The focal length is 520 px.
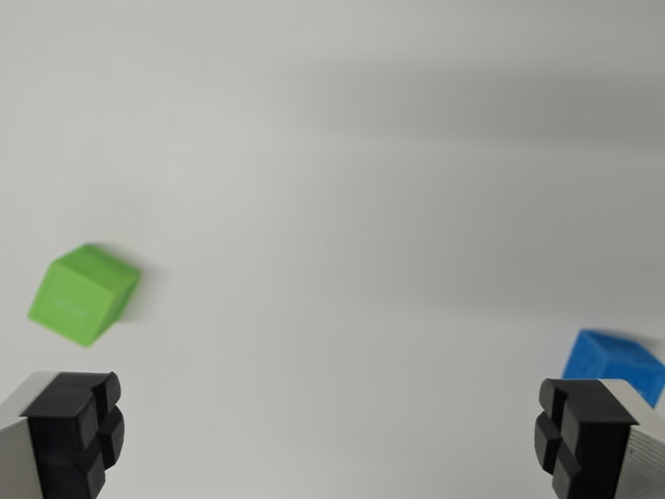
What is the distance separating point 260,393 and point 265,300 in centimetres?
9.2

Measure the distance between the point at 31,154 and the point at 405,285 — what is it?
0.332 m

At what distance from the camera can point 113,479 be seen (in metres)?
0.522

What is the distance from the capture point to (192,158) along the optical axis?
0.435 meters

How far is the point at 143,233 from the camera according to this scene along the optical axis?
0.454m

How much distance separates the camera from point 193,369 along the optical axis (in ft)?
1.596

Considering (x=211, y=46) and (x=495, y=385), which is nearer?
(x=211, y=46)

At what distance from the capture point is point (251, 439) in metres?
0.504

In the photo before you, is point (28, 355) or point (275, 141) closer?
point (275, 141)

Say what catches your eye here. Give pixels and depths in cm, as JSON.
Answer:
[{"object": "blue cube", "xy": [615, 366], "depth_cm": 41.5}, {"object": "plain white tabletop", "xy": [343, 208], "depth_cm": 44.2}, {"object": "green cube", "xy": [83, 293], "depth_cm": 41.3}]

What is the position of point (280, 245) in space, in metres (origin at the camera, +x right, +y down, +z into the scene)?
(-0.052, -0.005, 0.452)

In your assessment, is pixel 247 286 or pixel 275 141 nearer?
pixel 275 141

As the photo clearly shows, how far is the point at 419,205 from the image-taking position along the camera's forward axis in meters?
0.438

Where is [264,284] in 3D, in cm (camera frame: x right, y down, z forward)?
(-6.7, 2.9, 46.2)

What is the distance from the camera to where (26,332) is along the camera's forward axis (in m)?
0.482

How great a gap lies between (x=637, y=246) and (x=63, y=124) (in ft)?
1.583

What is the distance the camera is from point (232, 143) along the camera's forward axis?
431 mm

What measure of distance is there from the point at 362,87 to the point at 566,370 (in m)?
0.302
